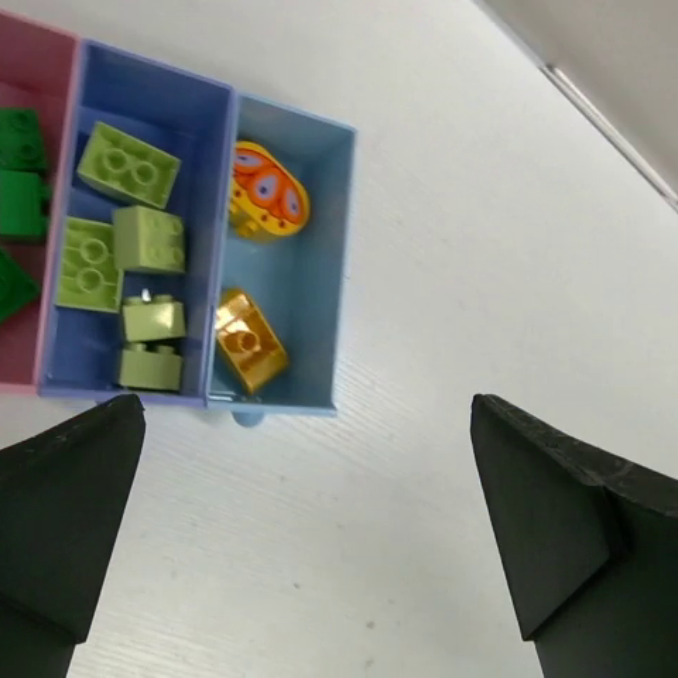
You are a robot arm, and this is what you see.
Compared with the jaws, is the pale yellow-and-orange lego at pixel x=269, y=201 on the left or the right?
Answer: left
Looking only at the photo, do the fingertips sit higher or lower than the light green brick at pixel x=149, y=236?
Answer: Lower
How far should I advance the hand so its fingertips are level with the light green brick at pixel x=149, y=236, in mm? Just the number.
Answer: 147
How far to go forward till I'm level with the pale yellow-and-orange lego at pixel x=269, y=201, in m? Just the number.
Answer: 0.195
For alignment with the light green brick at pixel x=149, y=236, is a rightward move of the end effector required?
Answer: Nope
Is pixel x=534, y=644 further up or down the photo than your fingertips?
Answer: Down
